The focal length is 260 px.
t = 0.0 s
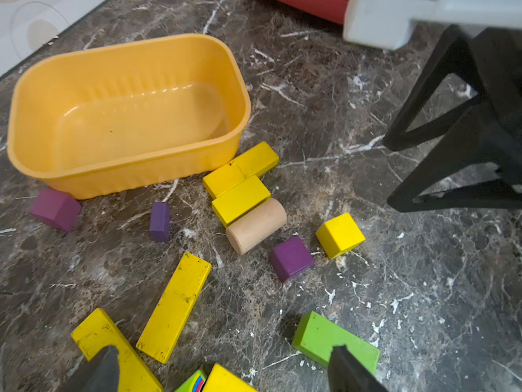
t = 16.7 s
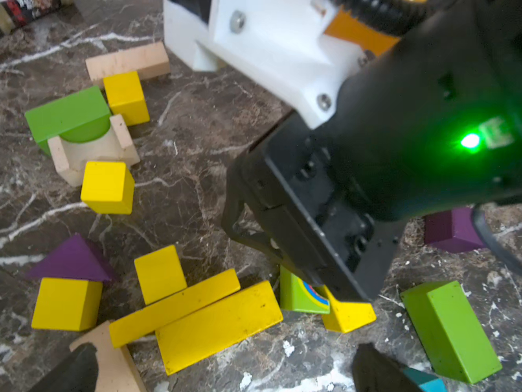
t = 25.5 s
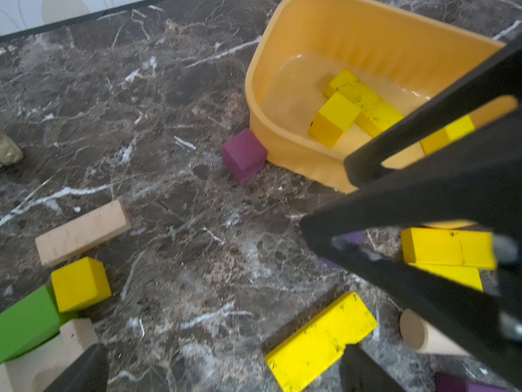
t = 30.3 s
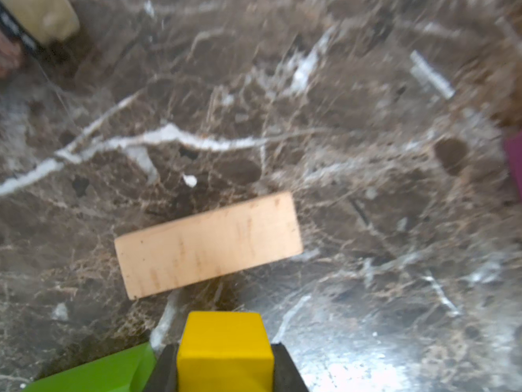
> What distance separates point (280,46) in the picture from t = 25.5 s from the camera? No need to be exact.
The camera is separated from point (280,46) in the picture from t = 25.5 s by 29 cm.
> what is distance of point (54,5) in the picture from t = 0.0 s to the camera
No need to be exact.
The estimated depth of point (54,5) in the picture from t = 0.0 s from the camera is 41 cm.
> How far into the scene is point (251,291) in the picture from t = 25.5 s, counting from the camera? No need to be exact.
The range from the camera to point (251,291) in the picture from t = 25.5 s is 23 cm.
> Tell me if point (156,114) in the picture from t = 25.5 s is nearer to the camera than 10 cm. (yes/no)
No
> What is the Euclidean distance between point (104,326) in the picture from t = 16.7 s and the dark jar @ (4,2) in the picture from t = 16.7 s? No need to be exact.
The vector from point (104,326) in the picture from t = 16.7 s to the dark jar @ (4,2) in the picture from t = 16.7 s has a length of 28 cm.
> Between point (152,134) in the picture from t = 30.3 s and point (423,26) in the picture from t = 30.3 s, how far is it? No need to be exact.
The segment joining point (423,26) in the picture from t = 30.3 s and point (152,134) in the picture from t = 30.3 s has a length of 13 cm.
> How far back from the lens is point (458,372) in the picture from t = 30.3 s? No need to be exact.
Measured from the camera, point (458,372) in the picture from t = 30.3 s is 14 cm away.
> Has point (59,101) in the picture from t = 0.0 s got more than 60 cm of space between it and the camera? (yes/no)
No
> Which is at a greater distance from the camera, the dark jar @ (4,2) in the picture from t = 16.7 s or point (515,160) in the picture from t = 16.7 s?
Comparing point (515,160) in the picture from t = 16.7 s and the dark jar @ (4,2) in the picture from t = 16.7 s, the more distant object is the dark jar @ (4,2) in the picture from t = 16.7 s.
